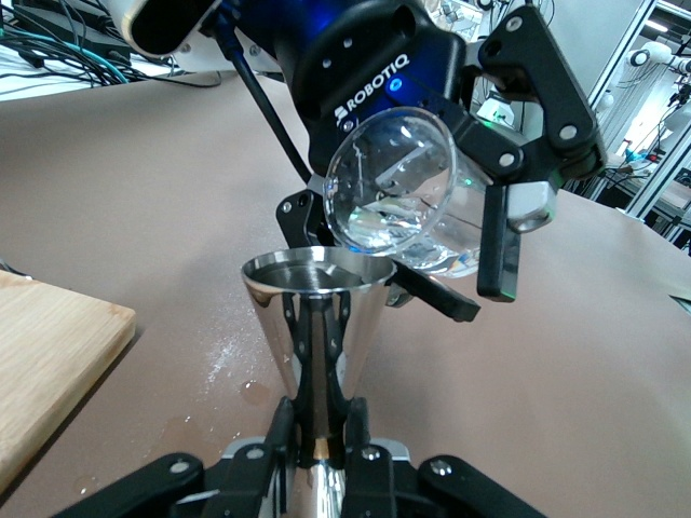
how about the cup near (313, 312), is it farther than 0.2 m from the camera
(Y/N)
N.
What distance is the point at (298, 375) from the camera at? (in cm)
Approximately 12.3 cm.
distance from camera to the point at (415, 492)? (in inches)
Approximately 4.2 in.
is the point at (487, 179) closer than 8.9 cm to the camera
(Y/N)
N.
